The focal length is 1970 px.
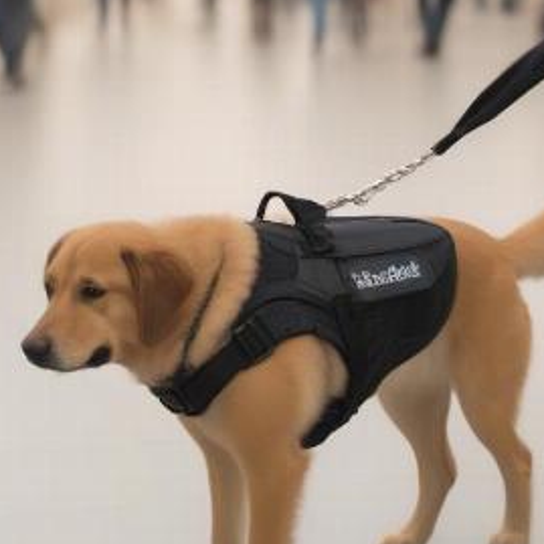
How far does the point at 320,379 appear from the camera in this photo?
3446mm

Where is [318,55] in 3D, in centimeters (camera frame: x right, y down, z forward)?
(36, -165, 1504)

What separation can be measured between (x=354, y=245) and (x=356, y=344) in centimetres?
21

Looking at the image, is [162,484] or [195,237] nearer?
[195,237]

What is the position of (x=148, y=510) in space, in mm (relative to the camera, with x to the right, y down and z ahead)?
(-275, 532, 4412)

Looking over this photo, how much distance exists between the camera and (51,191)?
8.59 metres

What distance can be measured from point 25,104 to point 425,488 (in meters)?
8.13

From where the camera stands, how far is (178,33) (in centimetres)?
1751

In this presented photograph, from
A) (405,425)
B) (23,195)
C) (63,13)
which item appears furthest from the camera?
(63,13)

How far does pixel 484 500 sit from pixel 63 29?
13.9 metres

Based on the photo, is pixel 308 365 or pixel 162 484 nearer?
pixel 308 365

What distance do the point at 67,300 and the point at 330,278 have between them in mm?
522

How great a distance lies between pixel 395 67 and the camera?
14151 mm

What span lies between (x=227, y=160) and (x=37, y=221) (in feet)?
5.95

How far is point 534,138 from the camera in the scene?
10409mm

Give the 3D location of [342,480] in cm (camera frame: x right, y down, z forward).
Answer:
(17, 49, 464)

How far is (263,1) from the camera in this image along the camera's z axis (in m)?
18.0

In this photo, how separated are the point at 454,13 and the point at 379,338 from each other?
54.6 feet

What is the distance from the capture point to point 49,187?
870 centimetres

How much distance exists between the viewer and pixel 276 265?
344 centimetres

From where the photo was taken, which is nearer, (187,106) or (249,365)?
(249,365)

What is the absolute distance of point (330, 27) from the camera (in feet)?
58.4

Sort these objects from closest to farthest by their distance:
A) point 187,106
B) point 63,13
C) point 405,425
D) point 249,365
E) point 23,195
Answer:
1. point 249,365
2. point 405,425
3. point 23,195
4. point 187,106
5. point 63,13
